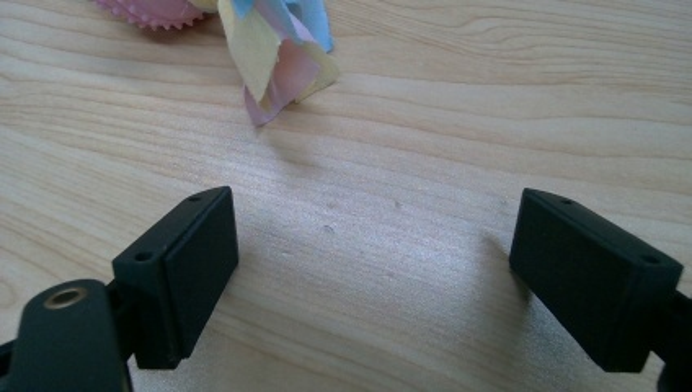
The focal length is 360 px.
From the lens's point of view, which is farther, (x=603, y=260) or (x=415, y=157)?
(x=415, y=157)

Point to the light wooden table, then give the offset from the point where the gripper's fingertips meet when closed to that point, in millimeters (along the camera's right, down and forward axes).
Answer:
(392, 147), offset (7, -22, 5)

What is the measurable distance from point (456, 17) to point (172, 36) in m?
0.117

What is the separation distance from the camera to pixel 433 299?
95 mm

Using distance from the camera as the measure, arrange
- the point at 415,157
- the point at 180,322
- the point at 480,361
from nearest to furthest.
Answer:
1. the point at 180,322
2. the point at 480,361
3. the point at 415,157

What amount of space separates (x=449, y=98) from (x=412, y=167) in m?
0.033

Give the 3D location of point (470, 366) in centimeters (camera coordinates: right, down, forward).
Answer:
(3.1, 4.2, 8.8)

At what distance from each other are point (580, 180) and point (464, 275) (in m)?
0.052

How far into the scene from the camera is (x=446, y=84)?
0.131m

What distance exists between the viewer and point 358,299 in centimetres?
9.5

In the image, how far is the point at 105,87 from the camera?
130mm

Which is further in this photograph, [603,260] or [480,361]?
[480,361]

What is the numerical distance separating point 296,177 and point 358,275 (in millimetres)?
37

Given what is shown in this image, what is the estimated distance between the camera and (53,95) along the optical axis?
0.421 feet

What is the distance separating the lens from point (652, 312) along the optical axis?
0.061 metres

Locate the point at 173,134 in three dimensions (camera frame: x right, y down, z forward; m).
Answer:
(-0.058, -0.021, 0.120)

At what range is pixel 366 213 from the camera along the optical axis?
4.20 inches

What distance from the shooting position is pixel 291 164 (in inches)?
4.52
